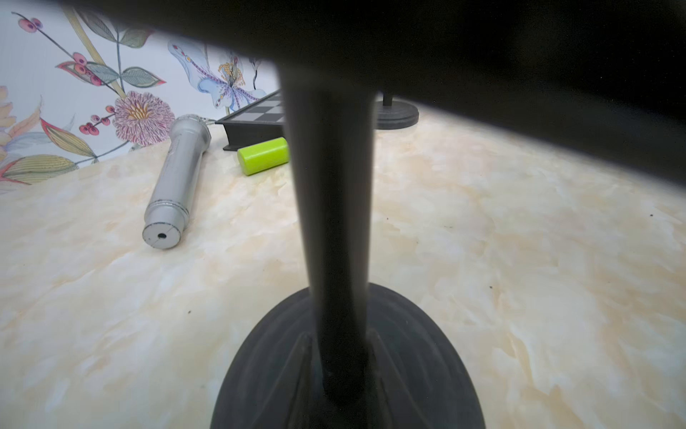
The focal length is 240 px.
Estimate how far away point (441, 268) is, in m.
0.173
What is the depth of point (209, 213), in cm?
23.9
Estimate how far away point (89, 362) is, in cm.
13.4
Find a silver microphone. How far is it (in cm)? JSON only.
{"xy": [168, 212], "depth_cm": 19.8}
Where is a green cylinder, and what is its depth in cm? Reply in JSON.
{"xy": [268, 154], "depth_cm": 29.4}
